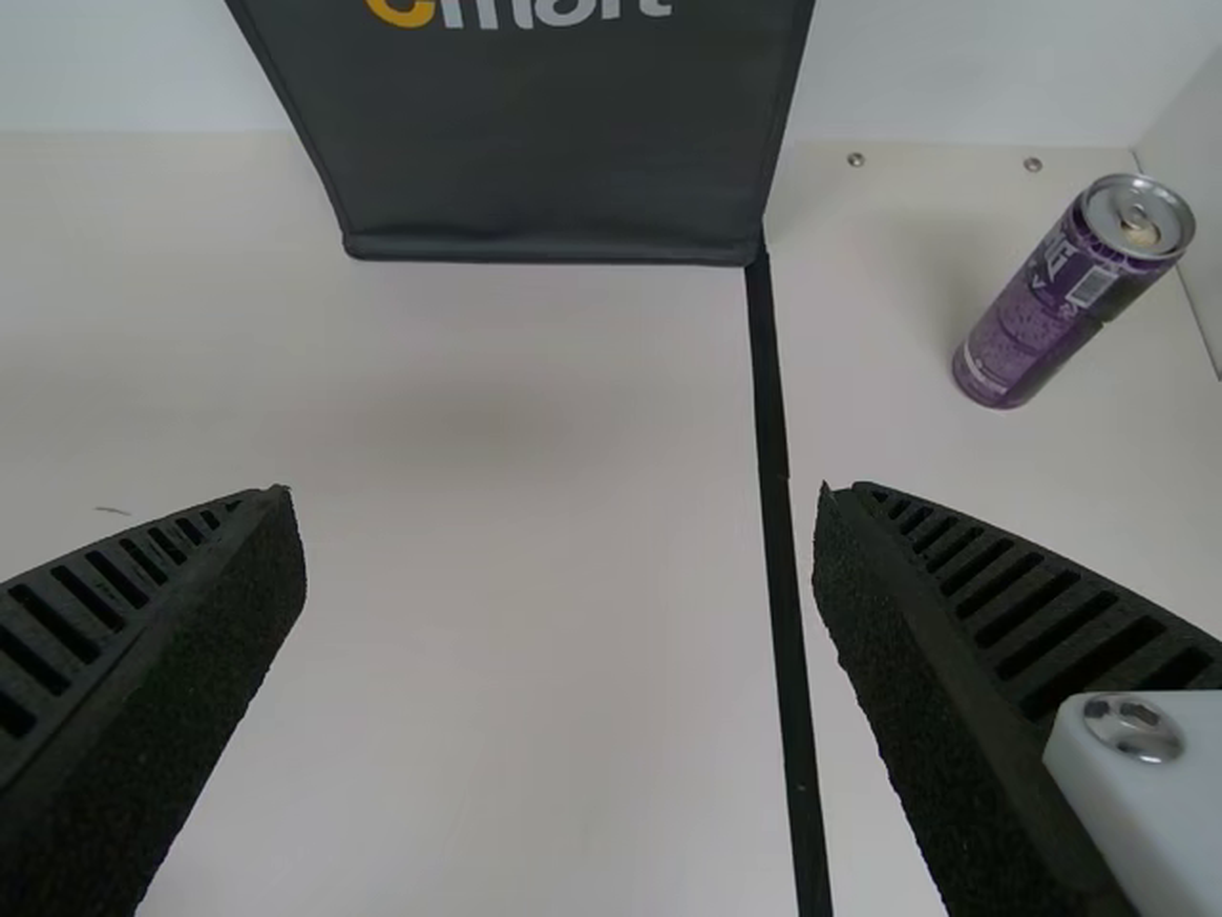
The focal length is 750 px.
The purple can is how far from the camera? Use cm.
Estimated at 39.6 cm.
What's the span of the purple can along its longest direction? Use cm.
15.6 cm.
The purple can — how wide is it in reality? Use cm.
5.4 cm or so.
